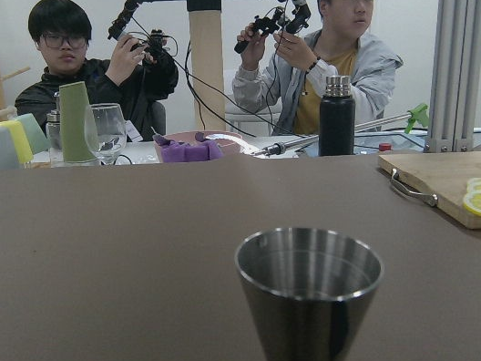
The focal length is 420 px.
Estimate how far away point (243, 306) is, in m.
0.313
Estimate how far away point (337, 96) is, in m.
0.829
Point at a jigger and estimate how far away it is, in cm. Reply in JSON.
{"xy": [311, 281], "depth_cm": 15.5}
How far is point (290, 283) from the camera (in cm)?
15.7
